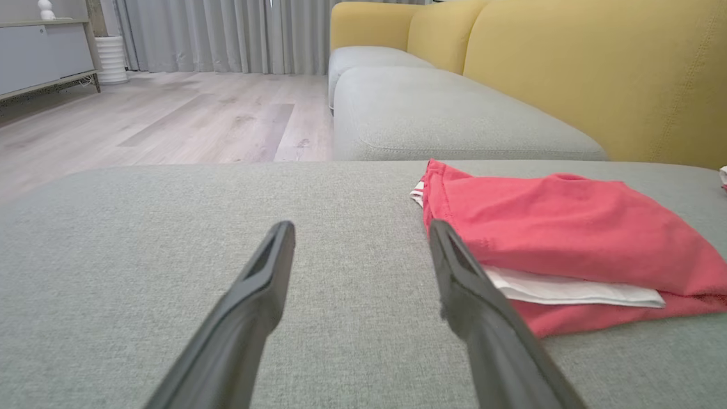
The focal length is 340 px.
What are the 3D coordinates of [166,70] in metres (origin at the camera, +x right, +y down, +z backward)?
(-2.026, -1.376, -3.416)

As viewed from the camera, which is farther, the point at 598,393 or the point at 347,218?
the point at 347,218

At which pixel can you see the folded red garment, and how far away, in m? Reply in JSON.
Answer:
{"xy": [576, 231], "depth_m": 0.237}

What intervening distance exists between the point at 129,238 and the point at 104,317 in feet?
0.29

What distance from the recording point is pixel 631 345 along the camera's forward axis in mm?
206

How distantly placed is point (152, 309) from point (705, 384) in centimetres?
33.7

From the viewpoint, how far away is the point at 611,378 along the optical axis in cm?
18.8

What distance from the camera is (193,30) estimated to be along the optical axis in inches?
128.10

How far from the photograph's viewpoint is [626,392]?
0.18m

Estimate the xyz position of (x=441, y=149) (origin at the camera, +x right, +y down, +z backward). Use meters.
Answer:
(0.148, -0.106, -0.652)

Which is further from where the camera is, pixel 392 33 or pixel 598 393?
pixel 392 33

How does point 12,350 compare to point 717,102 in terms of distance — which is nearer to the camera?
point 12,350

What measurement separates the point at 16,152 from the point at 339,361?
1.95 m

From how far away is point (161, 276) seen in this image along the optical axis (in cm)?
23.9

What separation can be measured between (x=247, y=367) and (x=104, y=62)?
3.43 metres

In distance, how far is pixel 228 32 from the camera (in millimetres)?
3292

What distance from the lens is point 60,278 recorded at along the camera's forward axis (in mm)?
236

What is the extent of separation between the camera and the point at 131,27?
125.04 inches
